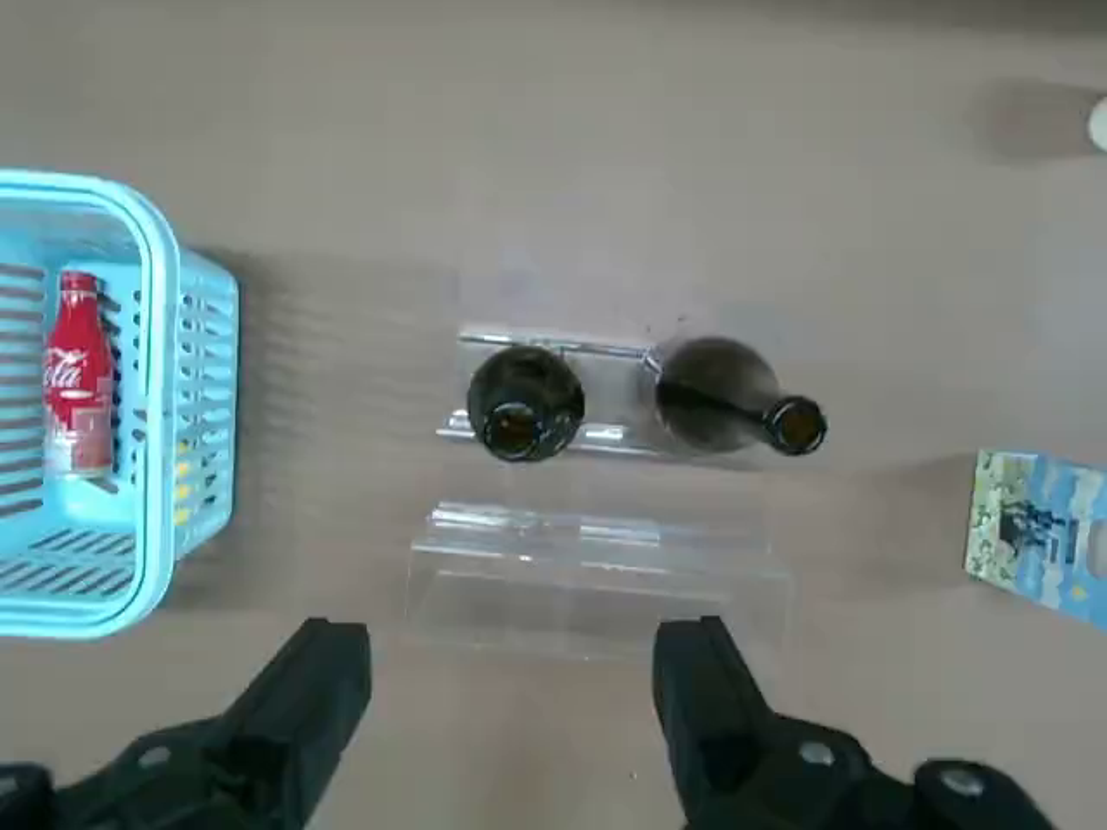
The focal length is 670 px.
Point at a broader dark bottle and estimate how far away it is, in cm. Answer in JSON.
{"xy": [524, 402], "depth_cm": 29.0}
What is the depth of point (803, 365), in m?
0.631
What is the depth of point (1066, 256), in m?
0.622
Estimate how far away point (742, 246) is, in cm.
62.2
